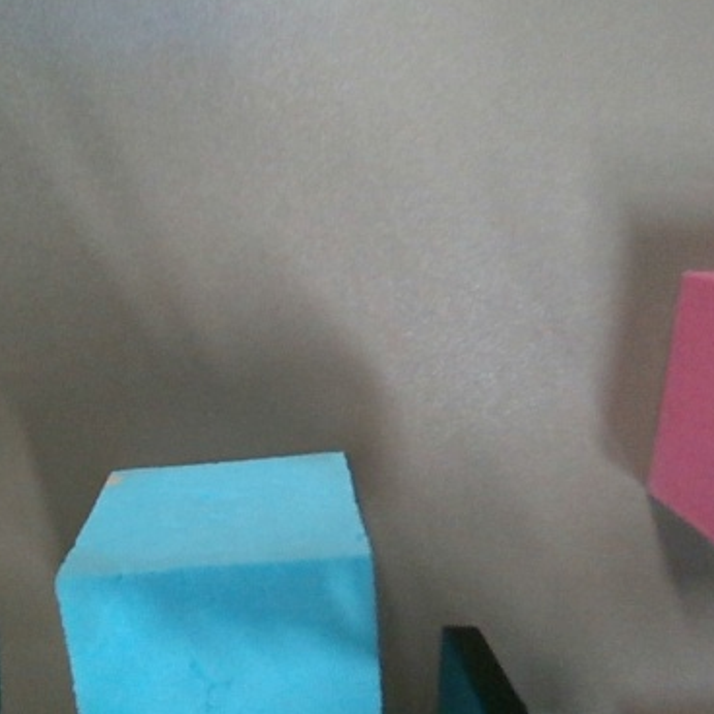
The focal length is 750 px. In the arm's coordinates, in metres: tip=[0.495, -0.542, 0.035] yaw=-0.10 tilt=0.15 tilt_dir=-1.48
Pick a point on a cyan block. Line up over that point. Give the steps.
Cyan block: at (226, 652)
Spot straight below the gripper: (220, 665)
Error right in the picture ≈ 0.002 m
Error up in the picture ≈ 0.016 m
Picture right, in the arm's axes = (cos(yaw), sin(yaw)) = (cos(-0.10), sin(-0.10)) = (0.995, -0.100)
Picture up, in the arm's axes = (-sin(yaw), cos(yaw)) = (0.100, 0.995)
Move = error right * picture right + error up * picture up = 0.002 * (0.995, -0.100) + 0.016 * (0.100, 0.995) = (0.004, 0.016) m
New position = tip + move = (0.495, -0.542) + (0.004, 0.016) = (0.499, -0.526) m
Distance to move = sqrt(0.004^2 + 0.016^2) = 0.016 m
Lined up already (within 0.02 m)? 0.016 < 0.02, so yes
